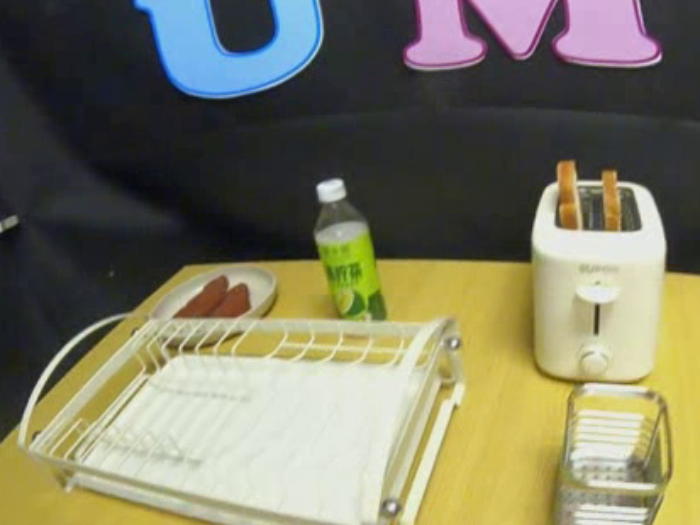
Out of the dish rack at pixel column 256, row 422 and pixel column 627, row 82, which one is the farther away? Tell me briefly. Answer: Pixel column 627, row 82.
Which is nearest the camera out of the basket at pixel column 612, row 466 and pixel column 312, row 139? Tell me briefly. Answer: Should be the basket at pixel column 612, row 466.
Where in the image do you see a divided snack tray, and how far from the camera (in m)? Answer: There isn't a divided snack tray in this view.
Depth reading at pixel column 602, row 117? Tell me briefly. Answer: Estimated at 0.662 metres.
